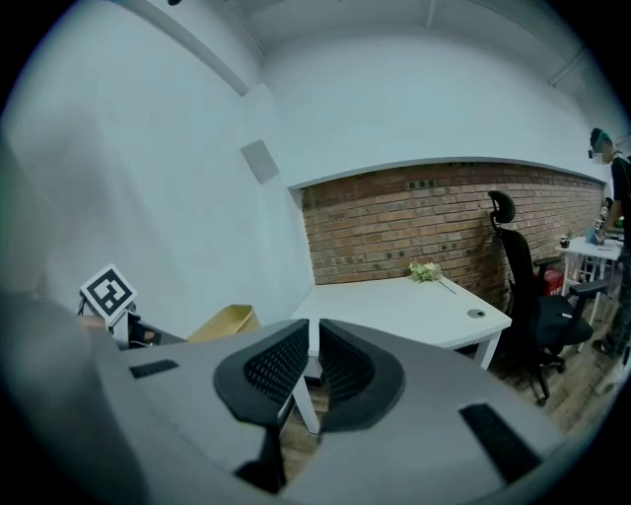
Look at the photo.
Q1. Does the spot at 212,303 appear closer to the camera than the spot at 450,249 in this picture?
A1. Yes

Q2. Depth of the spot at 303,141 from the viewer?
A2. 78.7 centimeters

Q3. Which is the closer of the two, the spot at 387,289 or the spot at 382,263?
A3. The spot at 387,289

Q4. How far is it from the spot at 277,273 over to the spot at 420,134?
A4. 118.2 centimeters

